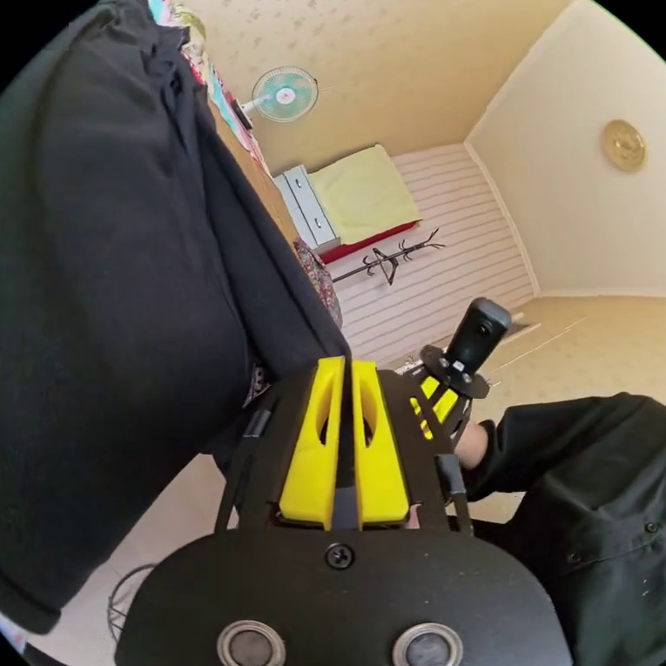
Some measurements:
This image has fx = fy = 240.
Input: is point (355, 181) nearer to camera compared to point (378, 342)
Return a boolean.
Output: True
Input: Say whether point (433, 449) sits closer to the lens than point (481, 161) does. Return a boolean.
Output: True
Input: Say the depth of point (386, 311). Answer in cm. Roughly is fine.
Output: Approx. 274 cm
